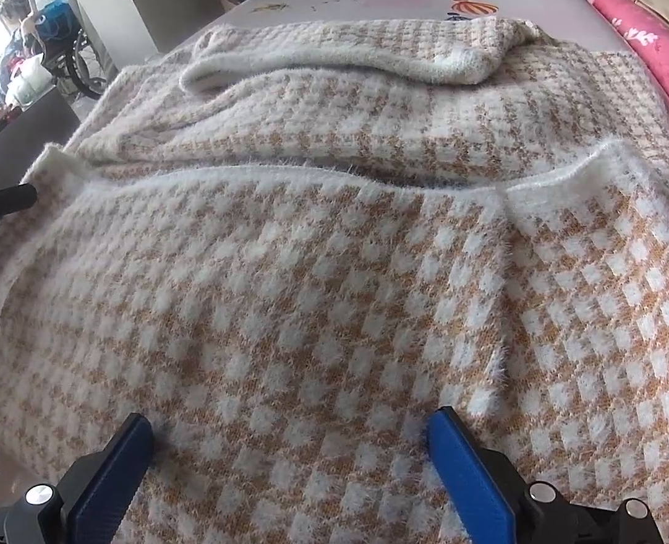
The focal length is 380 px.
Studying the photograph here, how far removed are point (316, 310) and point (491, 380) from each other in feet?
0.199

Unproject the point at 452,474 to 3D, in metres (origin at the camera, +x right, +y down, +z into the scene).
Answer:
(0.033, 0.053, 0.088)

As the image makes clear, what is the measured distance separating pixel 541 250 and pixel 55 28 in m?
2.064

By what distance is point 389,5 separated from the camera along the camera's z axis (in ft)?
1.372

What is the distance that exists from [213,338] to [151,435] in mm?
38

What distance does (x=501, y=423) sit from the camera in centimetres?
10.3

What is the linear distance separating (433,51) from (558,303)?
17.2 centimetres

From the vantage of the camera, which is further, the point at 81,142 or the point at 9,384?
the point at 81,142

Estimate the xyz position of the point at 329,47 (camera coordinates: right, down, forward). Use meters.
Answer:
(0.001, -0.140, 0.209)

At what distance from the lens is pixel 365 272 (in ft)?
0.431

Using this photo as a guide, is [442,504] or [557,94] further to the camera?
[557,94]

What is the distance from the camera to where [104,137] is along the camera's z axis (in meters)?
0.230

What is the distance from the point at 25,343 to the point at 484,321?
21.2cm

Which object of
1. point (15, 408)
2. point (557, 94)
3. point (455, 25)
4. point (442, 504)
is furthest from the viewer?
point (455, 25)

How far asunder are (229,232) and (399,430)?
95 mm

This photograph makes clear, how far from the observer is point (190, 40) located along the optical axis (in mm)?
467

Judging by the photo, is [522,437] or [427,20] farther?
[427,20]

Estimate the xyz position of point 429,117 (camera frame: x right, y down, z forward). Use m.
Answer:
(0.048, -0.076, 0.172)

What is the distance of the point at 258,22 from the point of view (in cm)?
44.4

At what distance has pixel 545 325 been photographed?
11.8 cm

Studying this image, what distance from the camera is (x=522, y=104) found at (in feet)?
0.545

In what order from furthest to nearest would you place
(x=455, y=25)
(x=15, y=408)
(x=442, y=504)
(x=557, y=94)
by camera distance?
(x=455, y=25) → (x=557, y=94) → (x=15, y=408) → (x=442, y=504)

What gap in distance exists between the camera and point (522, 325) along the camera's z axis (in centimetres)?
12.0
